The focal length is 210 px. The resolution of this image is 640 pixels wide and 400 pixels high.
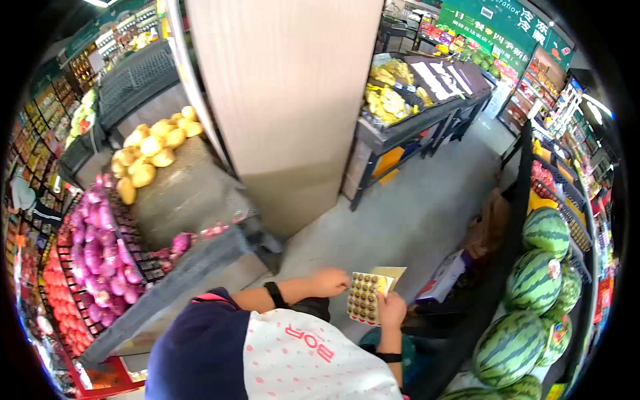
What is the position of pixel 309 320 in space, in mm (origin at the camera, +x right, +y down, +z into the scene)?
(-6, 161, 275)

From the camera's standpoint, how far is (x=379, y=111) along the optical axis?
2.658ft

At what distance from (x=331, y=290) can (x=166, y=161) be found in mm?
634

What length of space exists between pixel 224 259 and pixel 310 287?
0.295 m

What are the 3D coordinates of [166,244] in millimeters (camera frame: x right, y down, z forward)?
(-464, 100, 518)

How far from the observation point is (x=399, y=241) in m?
1.472

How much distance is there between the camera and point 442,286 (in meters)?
1.063

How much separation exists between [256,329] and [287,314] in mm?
76

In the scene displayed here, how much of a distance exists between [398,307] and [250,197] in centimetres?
56.5

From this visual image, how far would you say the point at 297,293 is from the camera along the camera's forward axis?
389mm

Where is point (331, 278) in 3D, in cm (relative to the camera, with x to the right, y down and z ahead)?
(3.7, 14.4, 43.1)

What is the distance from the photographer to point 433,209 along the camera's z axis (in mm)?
1994

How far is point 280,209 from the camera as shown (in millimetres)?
959

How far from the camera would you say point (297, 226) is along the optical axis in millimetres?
1295

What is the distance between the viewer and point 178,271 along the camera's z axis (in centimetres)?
47.2

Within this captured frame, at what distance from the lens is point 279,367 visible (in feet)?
0.551
